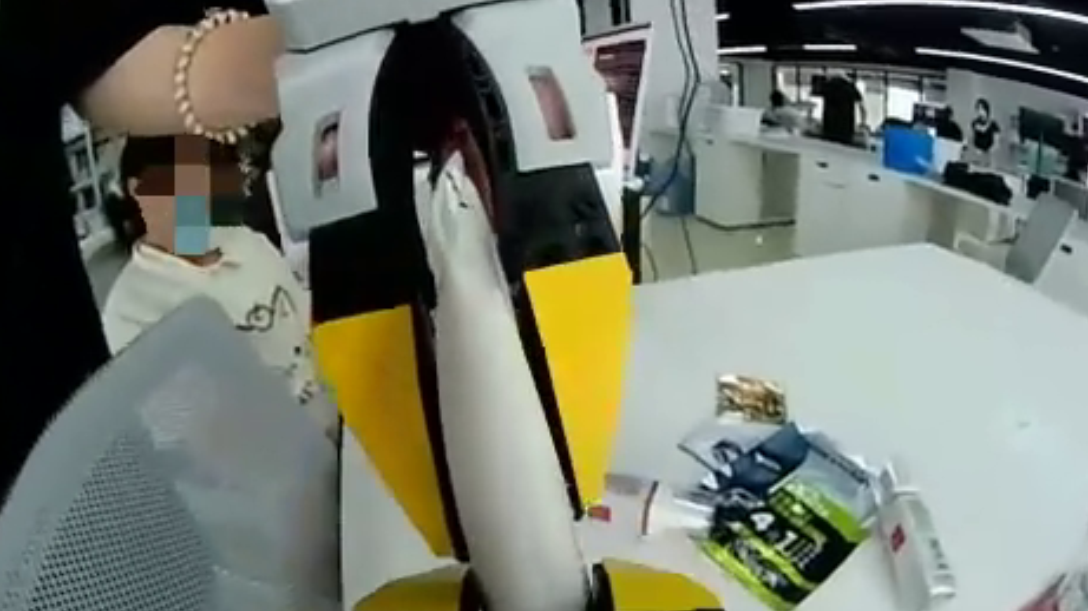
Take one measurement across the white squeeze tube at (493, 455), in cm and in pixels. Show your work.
Physical span ≈ 1.9 cm
Opposite edges: (450, 467), (553, 441)
Span in pixels = √((553 - 450)² + (467 - 441)²) = 106 px
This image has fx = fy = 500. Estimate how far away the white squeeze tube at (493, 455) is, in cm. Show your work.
Depth = focal length · physical span / span in pixels = 500 · 1.9 / 106 = 9.0 cm
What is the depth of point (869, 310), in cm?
57.3
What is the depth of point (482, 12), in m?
0.113
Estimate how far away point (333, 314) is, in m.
0.092
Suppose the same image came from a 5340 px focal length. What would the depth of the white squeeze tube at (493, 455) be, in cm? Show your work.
Depth = focal length · physical span / span in pixels = 5340 · 1.9 / 106 = 95.7 cm
